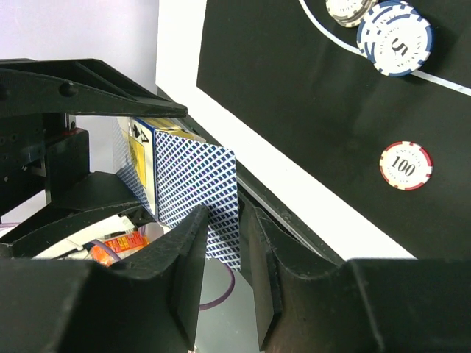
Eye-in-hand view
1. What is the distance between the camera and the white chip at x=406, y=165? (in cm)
23.0 centimeters
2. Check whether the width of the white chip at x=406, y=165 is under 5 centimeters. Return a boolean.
true
